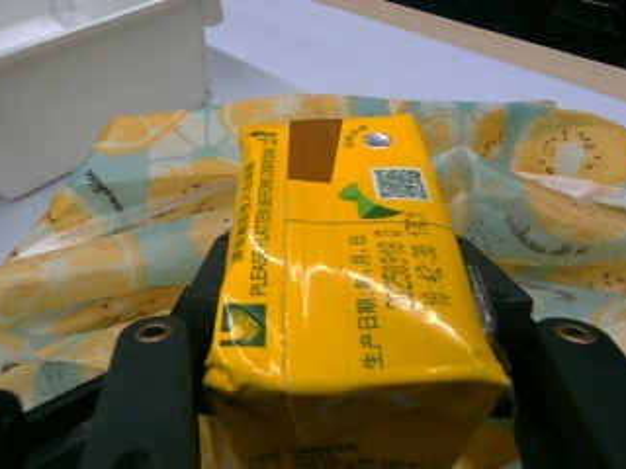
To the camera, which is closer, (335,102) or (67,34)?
(335,102)

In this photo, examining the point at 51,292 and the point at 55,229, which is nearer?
the point at 51,292

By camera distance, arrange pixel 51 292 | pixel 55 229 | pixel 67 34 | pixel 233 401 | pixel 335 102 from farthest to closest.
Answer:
pixel 67 34
pixel 335 102
pixel 55 229
pixel 51 292
pixel 233 401

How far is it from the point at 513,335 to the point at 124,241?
0.104m

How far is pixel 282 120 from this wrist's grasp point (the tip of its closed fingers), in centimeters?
6.9

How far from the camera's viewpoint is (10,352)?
13.0 cm

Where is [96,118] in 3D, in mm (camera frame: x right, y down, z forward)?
(-130, -70, 252)

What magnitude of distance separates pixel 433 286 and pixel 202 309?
0.130 feet

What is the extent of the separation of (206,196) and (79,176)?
4.6 cm

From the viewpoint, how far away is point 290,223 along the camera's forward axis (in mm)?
80

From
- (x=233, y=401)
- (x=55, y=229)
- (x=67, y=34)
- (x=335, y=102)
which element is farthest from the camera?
(x=67, y=34)

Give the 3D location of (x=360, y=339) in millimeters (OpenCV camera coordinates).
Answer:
(7, 16, 66)

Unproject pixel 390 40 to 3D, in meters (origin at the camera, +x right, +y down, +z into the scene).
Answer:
(0.067, -0.168, 0.367)

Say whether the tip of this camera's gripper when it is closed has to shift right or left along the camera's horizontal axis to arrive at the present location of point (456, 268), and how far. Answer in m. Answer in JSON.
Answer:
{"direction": "right", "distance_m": 0.019}

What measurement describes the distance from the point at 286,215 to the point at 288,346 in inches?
1.05

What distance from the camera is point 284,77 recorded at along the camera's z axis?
13.07 inches

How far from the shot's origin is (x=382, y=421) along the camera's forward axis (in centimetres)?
6.8

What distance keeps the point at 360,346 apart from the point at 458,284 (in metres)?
0.021

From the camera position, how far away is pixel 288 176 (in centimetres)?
8.9

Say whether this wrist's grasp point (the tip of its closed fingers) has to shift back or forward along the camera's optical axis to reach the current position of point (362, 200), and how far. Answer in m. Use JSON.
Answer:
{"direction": "back", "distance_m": 0.029}

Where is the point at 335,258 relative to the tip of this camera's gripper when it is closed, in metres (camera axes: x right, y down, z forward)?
(-0.002, -0.002, -0.038)

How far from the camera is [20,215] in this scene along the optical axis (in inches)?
9.39

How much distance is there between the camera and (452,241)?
0.078 m

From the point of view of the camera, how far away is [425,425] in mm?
70

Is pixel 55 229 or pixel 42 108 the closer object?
pixel 55 229

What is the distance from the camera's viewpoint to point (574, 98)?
298 millimetres

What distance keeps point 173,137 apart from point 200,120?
0.48 inches
